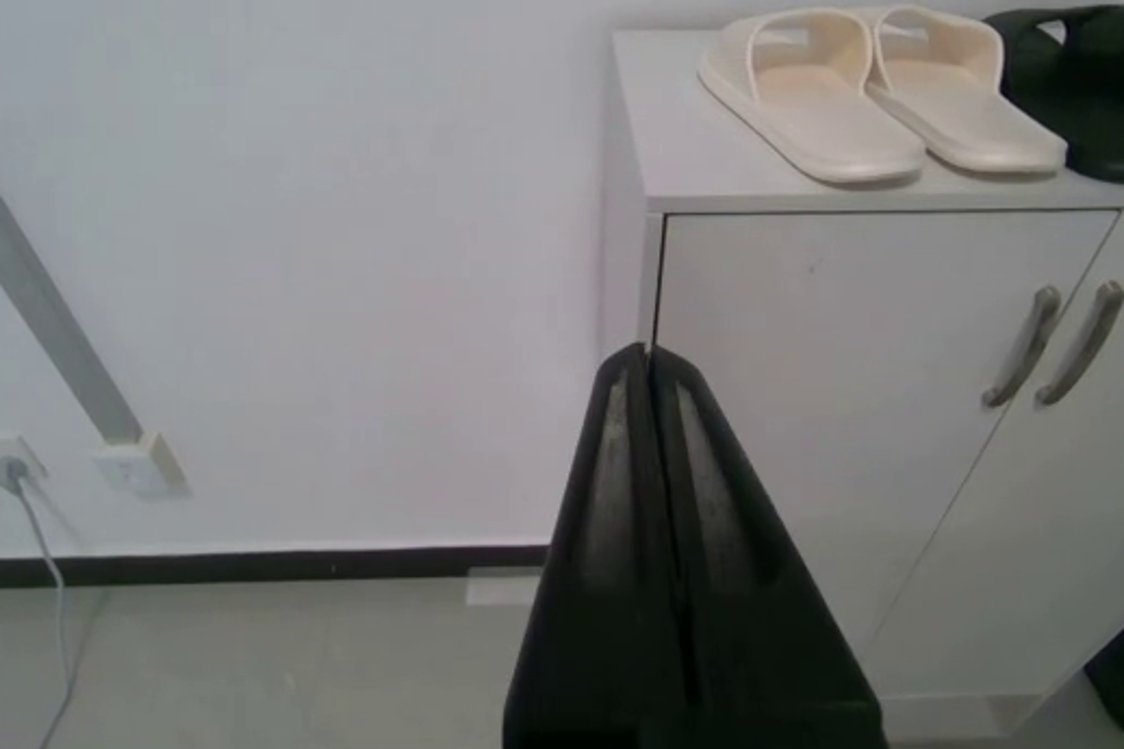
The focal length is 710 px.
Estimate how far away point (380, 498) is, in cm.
82.3
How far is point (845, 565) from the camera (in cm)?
52.3
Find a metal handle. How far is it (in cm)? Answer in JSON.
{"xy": [1109, 294], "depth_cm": 35.4}
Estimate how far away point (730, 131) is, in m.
0.356
